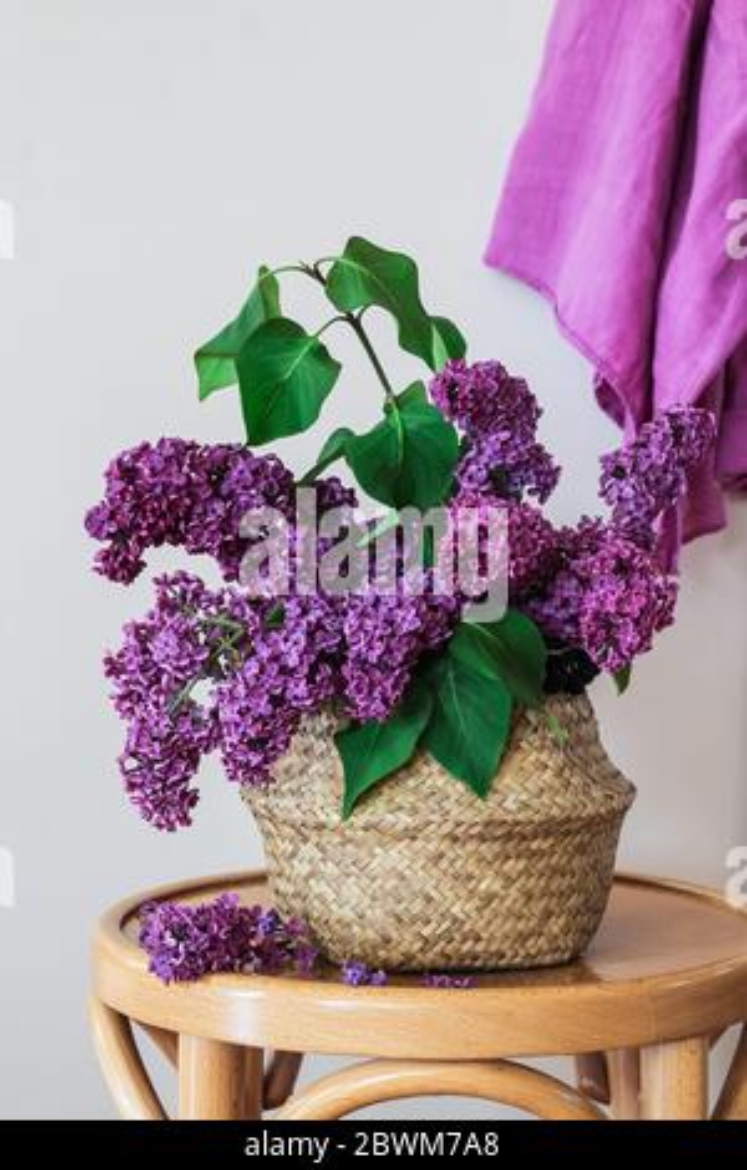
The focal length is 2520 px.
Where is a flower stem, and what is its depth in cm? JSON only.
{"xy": [357, 329], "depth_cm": 156.3}
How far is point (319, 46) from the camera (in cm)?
198.5
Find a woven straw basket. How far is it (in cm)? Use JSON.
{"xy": [449, 852], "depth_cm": 149.6}
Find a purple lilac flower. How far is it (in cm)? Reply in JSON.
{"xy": [168, 695], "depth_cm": 149.2}
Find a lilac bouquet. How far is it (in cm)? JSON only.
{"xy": [389, 606], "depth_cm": 146.2}
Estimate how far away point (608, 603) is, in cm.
148.0
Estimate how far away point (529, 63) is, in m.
2.007
